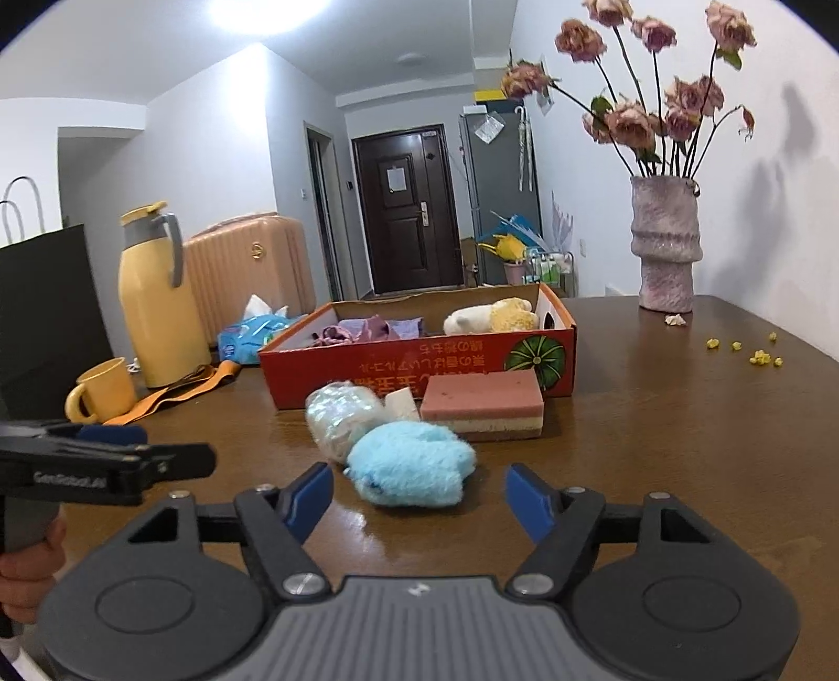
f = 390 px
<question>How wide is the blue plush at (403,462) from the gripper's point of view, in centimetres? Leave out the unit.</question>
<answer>8.6</answer>
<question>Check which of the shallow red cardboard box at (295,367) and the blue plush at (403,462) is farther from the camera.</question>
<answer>shallow red cardboard box</answer>
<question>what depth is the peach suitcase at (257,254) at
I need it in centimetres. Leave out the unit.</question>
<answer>63.1</answer>
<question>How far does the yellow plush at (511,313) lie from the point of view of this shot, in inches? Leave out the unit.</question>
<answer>18.2</answer>
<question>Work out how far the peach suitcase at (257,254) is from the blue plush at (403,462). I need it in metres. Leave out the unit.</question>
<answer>0.552</answer>
